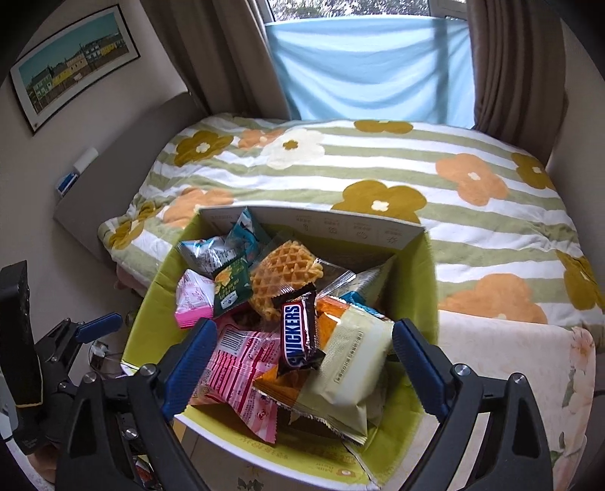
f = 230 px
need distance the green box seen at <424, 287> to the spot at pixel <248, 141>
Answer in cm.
106.8cm.

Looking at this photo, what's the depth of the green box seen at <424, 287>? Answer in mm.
189mm.

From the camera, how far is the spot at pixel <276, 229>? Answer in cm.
29.2cm.

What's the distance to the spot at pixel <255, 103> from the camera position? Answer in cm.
118.5cm.

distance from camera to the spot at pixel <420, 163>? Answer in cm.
69.5cm.

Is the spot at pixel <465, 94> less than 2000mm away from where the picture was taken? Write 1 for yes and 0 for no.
1

